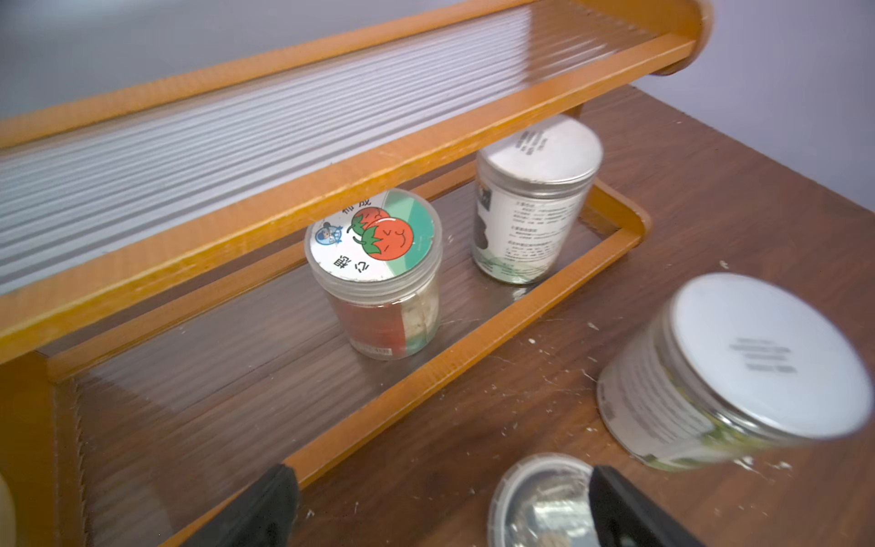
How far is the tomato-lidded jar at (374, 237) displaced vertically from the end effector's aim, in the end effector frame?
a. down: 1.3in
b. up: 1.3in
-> b
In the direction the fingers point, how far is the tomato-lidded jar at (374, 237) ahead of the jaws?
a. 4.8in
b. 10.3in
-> a
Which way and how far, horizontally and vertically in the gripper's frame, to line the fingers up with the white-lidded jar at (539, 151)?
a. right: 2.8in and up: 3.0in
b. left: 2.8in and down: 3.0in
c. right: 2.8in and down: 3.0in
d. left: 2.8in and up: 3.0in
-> a
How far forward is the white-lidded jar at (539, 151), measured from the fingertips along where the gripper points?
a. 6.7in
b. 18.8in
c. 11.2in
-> a
